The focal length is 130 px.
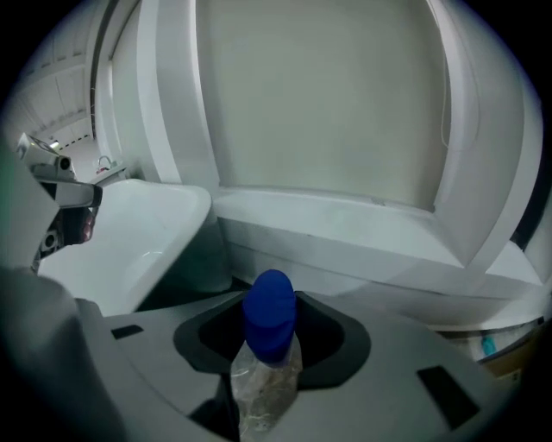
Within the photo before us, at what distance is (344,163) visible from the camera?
0.999 feet

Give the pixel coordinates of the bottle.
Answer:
(264, 380)

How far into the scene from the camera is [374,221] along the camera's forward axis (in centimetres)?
26.2

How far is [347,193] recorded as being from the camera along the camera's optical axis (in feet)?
1.141

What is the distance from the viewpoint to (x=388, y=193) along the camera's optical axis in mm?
287

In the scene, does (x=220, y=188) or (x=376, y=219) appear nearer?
(x=376, y=219)

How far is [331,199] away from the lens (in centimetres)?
36.5

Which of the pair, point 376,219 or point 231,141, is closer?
point 376,219

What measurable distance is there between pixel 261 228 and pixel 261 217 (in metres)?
0.039

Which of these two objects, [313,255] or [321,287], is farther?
[321,287]

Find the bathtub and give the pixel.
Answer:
(138, 237)

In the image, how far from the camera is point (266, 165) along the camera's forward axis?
40.7 cm

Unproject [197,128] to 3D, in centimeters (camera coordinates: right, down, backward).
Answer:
(-29.0, -37.2, -38.2)

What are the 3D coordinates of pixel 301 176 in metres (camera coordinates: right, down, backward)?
(0.082, -0.154, -0.381)

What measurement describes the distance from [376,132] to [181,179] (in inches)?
23.62

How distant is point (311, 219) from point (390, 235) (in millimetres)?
175

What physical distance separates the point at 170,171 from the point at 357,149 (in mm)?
611

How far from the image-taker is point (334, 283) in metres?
0.293

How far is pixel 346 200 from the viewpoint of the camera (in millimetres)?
351
